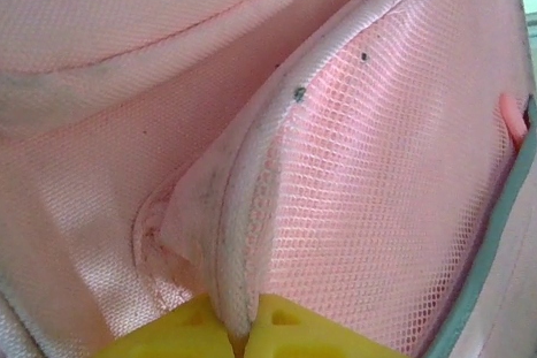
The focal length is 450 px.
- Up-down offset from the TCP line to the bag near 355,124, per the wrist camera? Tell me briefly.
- Offset is 2.9 centimetres up.
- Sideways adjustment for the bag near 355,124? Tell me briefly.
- My estimate is 2.8 centimetres right.
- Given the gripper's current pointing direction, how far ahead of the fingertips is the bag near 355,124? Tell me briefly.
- Still 3.5 centimetres.
